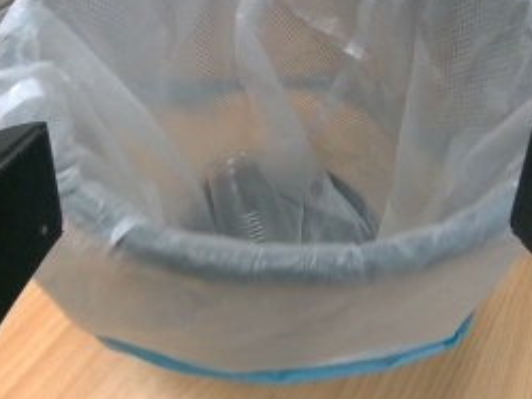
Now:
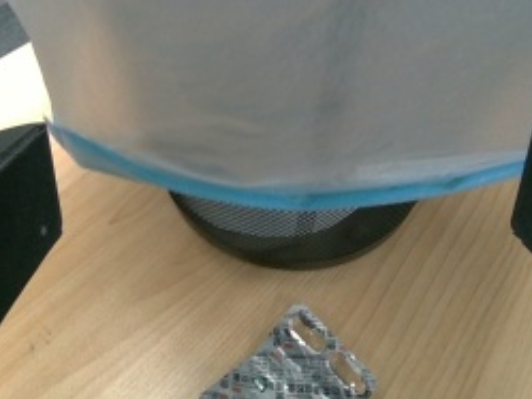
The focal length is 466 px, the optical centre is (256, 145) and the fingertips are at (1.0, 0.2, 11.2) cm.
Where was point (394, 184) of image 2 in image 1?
[345, 363]
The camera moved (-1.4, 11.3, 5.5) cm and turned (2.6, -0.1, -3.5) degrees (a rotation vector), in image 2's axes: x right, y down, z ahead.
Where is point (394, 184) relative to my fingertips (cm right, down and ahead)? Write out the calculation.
In image 1: (345, 363)
Lens distortion: small
Without the rotation = (345, 363) rotated by (-2.6, 0.1, 3.5) degrees = (333, 395)
Shift in y = 395 - 184 = 211 px
Pixels from centre = 395 - 145 = 250 px
Depth = (focal length * move down - pixels from centre * move ahead) / shift = (466 * 11.3 - 250 * 5.5) / 211 = (5265.8 - 1375) / 211 = 3890.8 / 211 = 18.4 cm
Right of the camera = (x - centre x) * depth / focal length = (394 - 256) * 18.4 / 466 = 5.4 cm
Down from the camera = (y - centre y) * depth / focal length = (184 - 145) * 18.4 / 466 = 1.5 cm
From the fingertips = (right, down, depth) - fingertips = (5.4, 1.5, 18.4) - (1.0, 0.2, 11.2) = (4.4, 1.3, 7.2) cm
Between the fingers? no
